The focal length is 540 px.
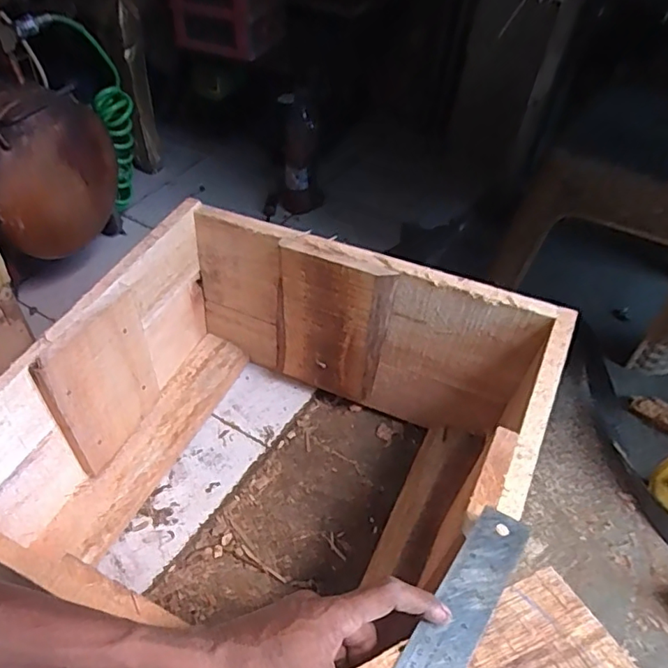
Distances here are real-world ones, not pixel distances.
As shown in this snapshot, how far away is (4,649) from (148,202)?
100.4 cm

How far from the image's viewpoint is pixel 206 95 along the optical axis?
1.12 metres

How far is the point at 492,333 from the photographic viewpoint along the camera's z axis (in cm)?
64.8

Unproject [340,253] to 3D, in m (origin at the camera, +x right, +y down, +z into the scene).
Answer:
(0.001, -0.086, 0.658)

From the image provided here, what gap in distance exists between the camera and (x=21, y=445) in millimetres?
512

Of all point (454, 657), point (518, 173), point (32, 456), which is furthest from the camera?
point (518, 173)

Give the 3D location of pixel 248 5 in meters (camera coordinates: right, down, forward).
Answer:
(-0.157, -0.538, 1.010)

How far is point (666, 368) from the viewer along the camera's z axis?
0.90m

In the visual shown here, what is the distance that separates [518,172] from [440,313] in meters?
0.60

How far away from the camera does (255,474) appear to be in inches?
28.15

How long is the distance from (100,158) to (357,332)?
1.549 feet

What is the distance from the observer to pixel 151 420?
28.07 inches

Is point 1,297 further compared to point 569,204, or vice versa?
point 569,204

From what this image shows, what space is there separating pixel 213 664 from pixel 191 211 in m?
0.55

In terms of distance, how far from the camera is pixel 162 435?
27.62 inches

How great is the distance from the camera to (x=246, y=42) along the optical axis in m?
1.02

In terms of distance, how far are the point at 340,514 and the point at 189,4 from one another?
0.88 m

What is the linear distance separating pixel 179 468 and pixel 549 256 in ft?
2.46

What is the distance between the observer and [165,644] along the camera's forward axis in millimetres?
278

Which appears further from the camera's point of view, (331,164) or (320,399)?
(331,164)

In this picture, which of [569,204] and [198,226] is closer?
[198,226]

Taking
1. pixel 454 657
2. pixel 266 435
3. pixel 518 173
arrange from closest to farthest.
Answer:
pixel 454 657 < pixel 266 435 < pixel 518 173

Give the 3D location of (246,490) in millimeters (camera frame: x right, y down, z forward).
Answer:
(-120, 213, 698)
